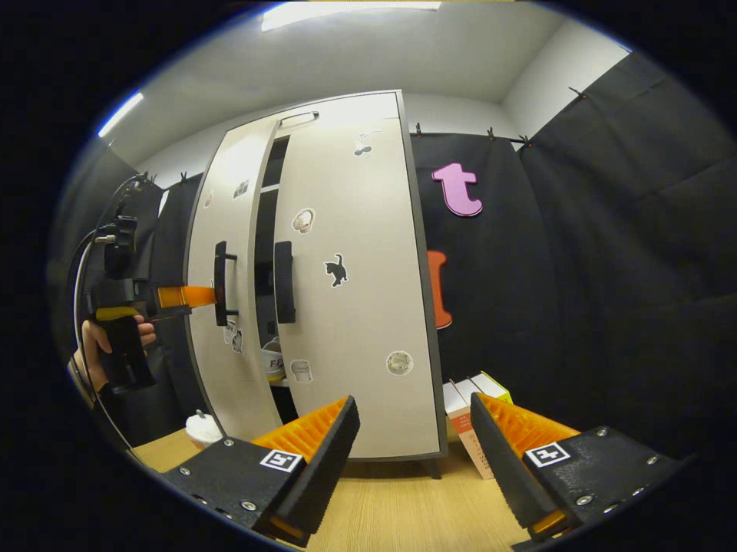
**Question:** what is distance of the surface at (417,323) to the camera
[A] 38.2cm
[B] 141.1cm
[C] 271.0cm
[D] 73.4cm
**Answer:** [A]

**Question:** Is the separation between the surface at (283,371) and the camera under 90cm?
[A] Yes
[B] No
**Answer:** [A]

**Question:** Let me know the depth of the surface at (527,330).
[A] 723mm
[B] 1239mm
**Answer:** [A]

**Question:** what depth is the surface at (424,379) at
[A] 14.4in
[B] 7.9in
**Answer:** [A]

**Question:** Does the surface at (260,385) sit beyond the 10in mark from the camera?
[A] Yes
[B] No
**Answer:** [A]

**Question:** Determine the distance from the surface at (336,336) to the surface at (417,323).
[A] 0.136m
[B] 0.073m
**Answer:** [A]

